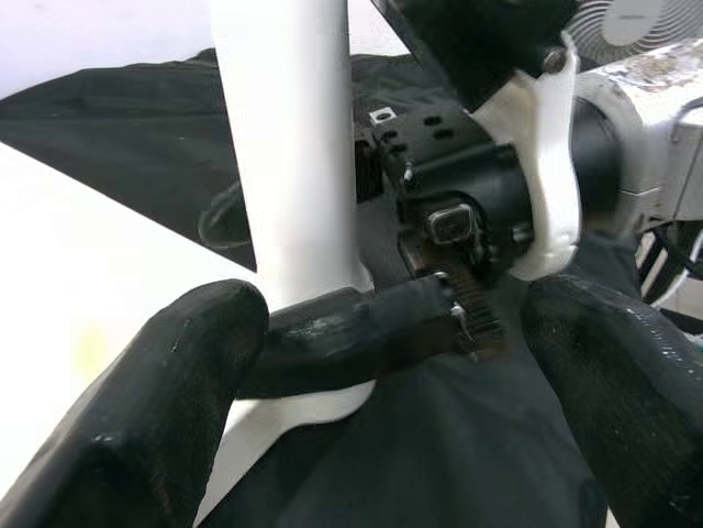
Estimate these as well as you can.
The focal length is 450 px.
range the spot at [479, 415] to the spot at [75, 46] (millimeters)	510
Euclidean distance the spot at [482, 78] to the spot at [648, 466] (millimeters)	81
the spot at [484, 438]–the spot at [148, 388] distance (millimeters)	153
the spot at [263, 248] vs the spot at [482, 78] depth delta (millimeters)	41
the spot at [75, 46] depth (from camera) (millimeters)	451
